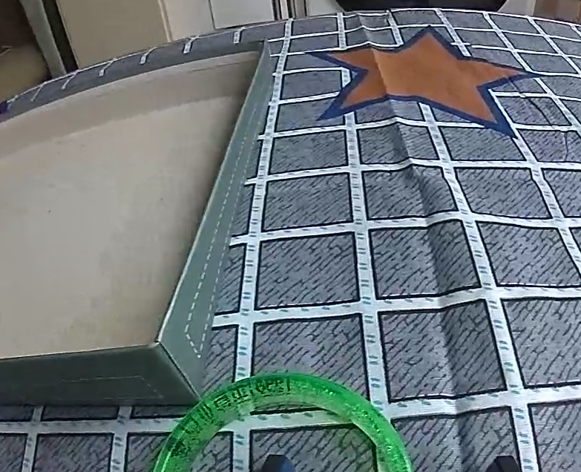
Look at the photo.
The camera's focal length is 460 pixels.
Which is further off, point (536,427) or point (47,273)? Answer: Point (47,273).
I want to know how far point (243,400) is from the camera. In centimetres, please. No need to be exact. Answer: ~13 cm.
In three-dimensional space, how far apart are point (536,427) and point (197,462)? In centimetres, please. No need to be exact. Answer: ~10 cm.
Is point (422,6) located more distant from the camera compared to point (197,462)? Answer: Yes.
In terms of depth, which comes first from the camera: point (194,438) or point (562,208)? Answer: Point (194,438).
What's the distance between point (194,438) and point (47,273)? In centimetres, please. No need to be exact. Answer: ~12 cm.
What's the straight distance from point (422,6) over to point (243,400)? In centimetres, please. No need to be exact. Answer: ~119 cm.
